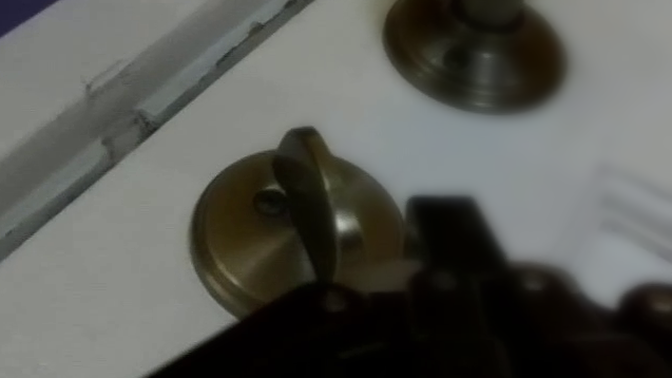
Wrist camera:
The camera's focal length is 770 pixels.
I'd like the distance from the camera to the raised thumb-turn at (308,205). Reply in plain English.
Estimated at 20.6 cm.

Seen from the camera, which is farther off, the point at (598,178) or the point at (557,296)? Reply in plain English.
The point at (598,178) is farther.

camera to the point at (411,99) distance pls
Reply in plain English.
Roughly 27.3 cm.

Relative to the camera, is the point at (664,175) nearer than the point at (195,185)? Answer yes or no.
No

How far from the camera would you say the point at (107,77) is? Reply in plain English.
Somewhere near 22.9 cm.

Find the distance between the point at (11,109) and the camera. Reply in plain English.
Around 21.5 cm.

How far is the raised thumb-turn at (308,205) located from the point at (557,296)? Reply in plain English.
They're about 9.1 cm apart.

